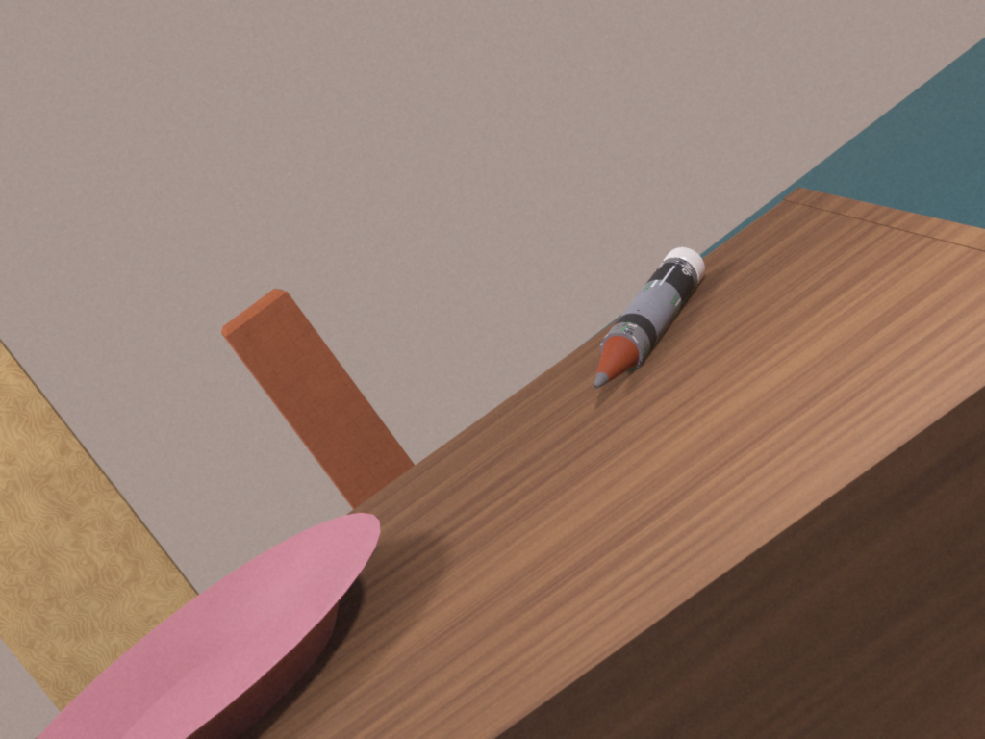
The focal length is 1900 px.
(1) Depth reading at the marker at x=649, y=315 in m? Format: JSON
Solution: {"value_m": 0.616}
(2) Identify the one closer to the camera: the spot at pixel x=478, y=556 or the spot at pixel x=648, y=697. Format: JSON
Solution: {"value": "spot at pixel x=648, y=697"}
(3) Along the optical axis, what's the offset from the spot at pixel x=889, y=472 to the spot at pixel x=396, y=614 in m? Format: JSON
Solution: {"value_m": 0.124}
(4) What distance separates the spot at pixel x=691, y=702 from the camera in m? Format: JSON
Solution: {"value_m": 0.418}
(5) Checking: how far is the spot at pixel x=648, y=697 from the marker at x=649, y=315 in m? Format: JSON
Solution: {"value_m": 0.219}
